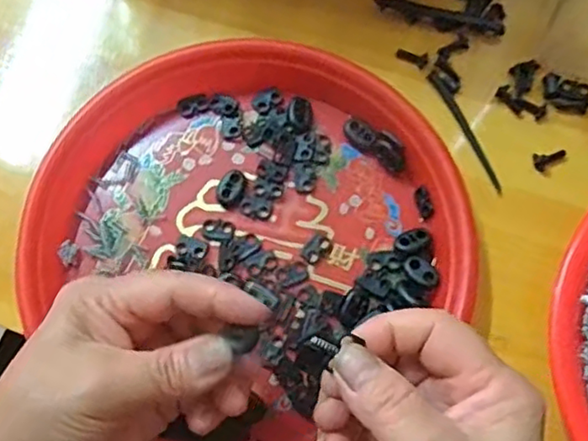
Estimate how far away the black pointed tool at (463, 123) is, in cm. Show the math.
Edges: (429, 71), (501, 187)
Physical size across the line of sight ~ 8.0 cm
Size in pixels = sqrt((501 - 429)**2 + (187 - 71)**2) = 137 px
Focal length ~ 620 px
Depth = focal length * physical size / size in pixels = 620 * 8.0 / 137 = 36.2 cm
